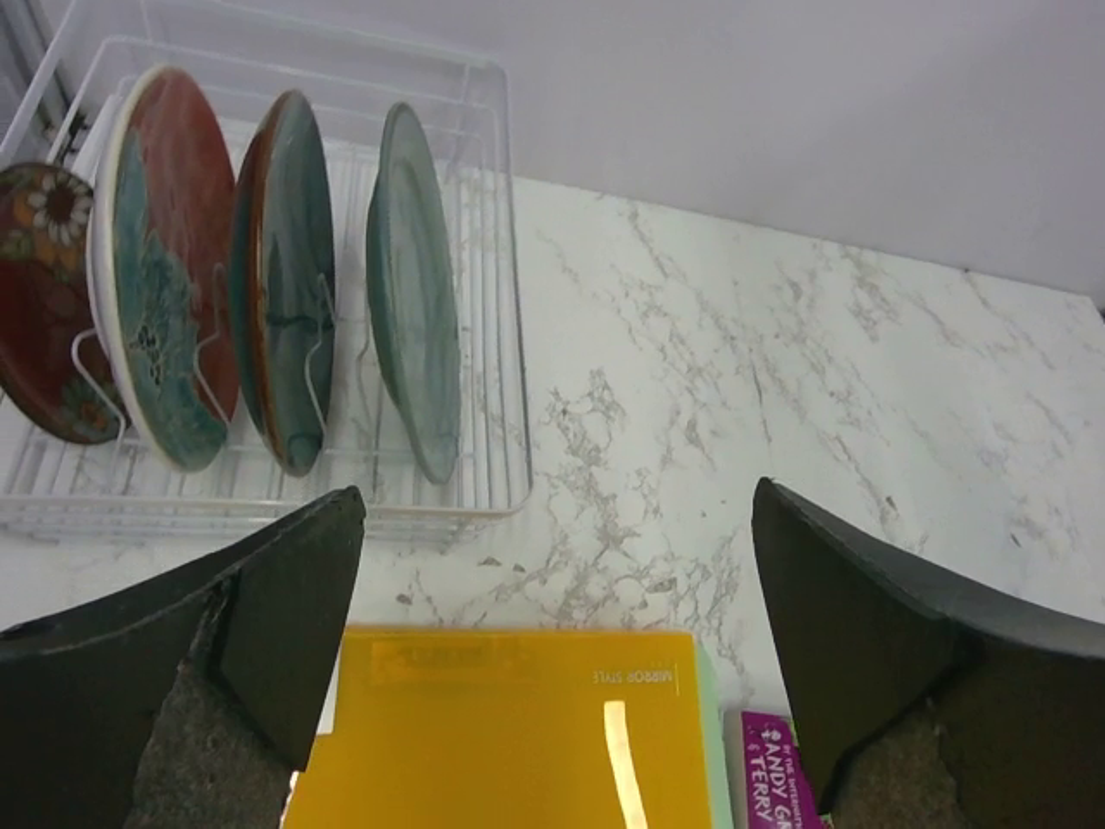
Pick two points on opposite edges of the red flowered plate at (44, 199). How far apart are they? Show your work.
Real size ~ 14.9 cm
Opposite edges: (30, 162), (63, 438)
Size in the image = sqrt((63 - 30)**2 + (438 - 162)**2) = 278 px
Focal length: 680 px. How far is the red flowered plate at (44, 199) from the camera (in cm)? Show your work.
Depth = focal length * real size / size in the image = 680 * 14.9 / 278 = 36.4 cm
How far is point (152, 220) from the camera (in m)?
0.343
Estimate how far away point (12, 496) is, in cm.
38.6
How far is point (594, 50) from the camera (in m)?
0.554
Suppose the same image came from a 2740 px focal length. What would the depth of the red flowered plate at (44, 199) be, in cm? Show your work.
Depth = focal length * real size / size in the image = 2740 * 14.9 / 278 = 146.9 cm
